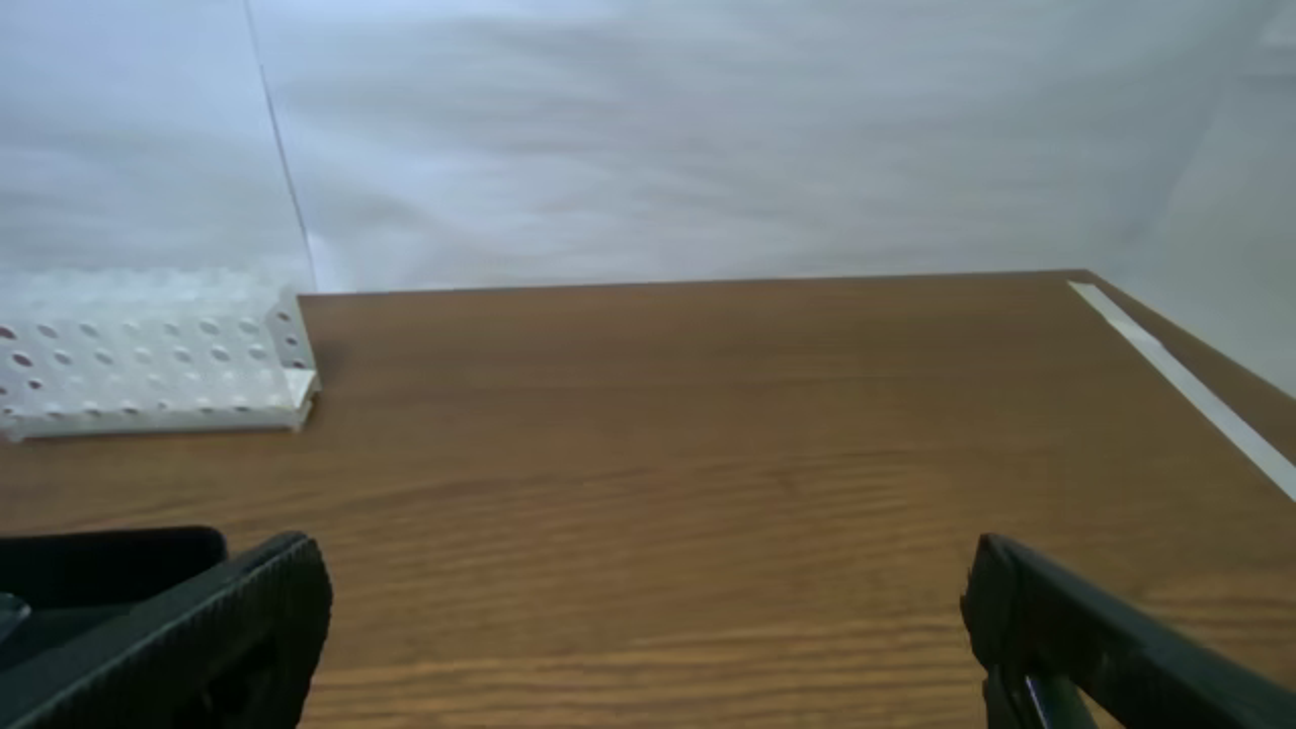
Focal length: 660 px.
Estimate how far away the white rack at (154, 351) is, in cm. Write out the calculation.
Actual span ≈ 10.3 cm
Opposite edges: (154, 270), (161, 430)
Span in the image = √((161 − 154)² + (430 − 270)²) = 160 px
Distance = focal length × actual span / span in the image = 660 × 10.3 / 160 = 42.5 cm
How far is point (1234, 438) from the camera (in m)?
0.463
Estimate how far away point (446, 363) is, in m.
0.508
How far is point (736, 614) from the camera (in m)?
0.328
